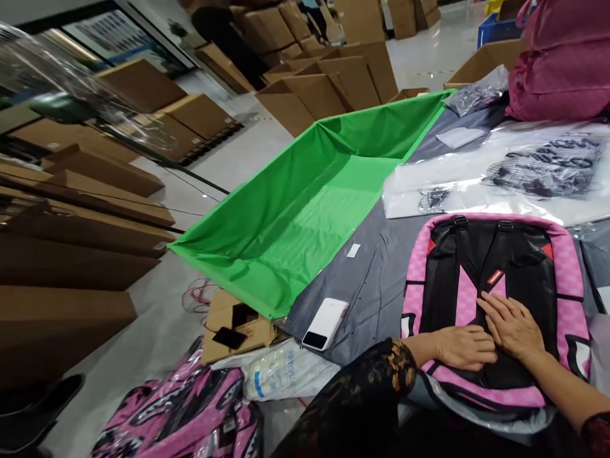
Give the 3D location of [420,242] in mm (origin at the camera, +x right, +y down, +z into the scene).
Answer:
(253, 43, 418)

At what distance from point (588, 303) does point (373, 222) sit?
0.628 metres

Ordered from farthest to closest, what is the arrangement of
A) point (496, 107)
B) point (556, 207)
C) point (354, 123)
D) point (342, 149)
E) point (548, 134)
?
point (342, 149) → point (354, 123) → point (496, 107) → point (548, 134) → point (556, 207)

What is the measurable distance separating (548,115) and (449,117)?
0.414 metres

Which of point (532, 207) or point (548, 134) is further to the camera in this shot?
point (548, 134)

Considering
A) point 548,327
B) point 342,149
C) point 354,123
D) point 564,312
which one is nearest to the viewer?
point 564,312

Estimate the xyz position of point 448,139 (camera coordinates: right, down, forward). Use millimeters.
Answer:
(554, -512, 683)

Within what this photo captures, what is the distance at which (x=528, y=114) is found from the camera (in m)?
0.491

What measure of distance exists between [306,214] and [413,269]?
1.576 m

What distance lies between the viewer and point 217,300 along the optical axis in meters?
1.477

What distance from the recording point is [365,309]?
1.713ft

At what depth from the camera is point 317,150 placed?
2102 mm

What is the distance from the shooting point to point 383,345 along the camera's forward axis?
0.945 feet

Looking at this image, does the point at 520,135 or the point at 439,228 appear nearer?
the point at 439,228

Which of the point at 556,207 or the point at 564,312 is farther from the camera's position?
the point at 556,207

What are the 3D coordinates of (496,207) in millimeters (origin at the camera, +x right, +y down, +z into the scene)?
(530, -89, 424)

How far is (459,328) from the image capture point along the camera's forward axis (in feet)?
1.046

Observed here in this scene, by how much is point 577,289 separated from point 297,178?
2.150m

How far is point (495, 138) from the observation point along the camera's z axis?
21.96 inches

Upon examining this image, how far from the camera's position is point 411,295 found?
0.391m

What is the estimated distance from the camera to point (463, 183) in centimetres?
53.3

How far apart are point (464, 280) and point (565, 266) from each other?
7.99 inches

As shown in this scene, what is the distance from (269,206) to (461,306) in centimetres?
188.9
